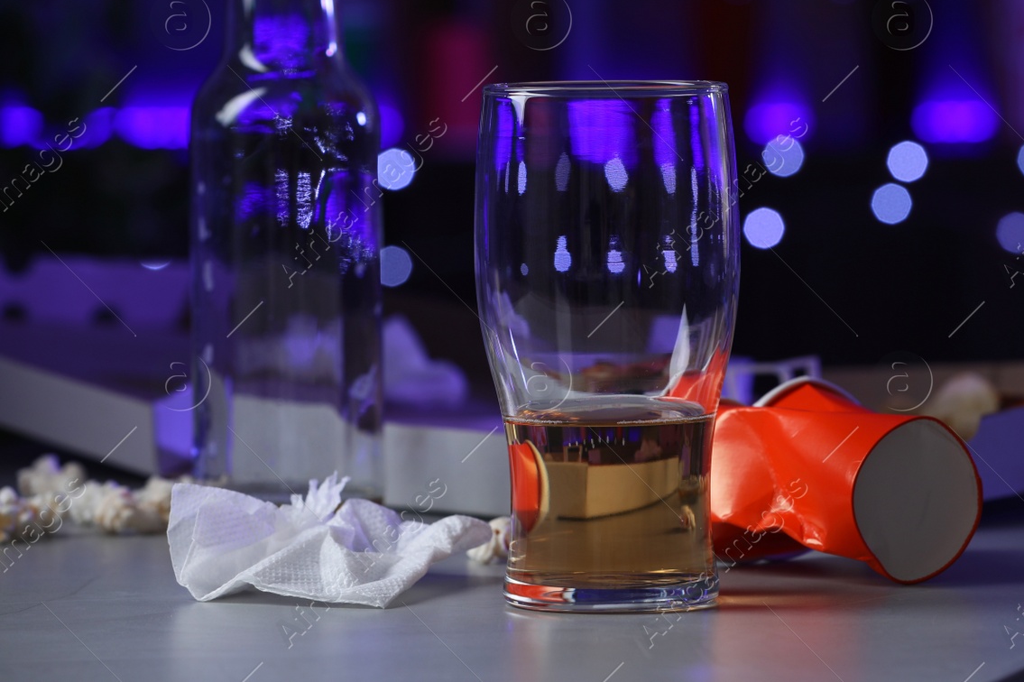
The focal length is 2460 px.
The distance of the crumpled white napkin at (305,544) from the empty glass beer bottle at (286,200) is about 15.5 centimetres.
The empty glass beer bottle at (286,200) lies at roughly 84.3 centimetres from the camera.
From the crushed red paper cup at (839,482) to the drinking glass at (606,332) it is 8.4 centimetres.
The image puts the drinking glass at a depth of 70.5 centimetres.
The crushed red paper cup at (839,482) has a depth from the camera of 72.4 centimetres.
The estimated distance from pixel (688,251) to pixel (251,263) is 20.1 centimetres.
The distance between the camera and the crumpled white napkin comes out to 72.9 centimetres.
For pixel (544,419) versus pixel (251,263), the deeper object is pixel (251,263).
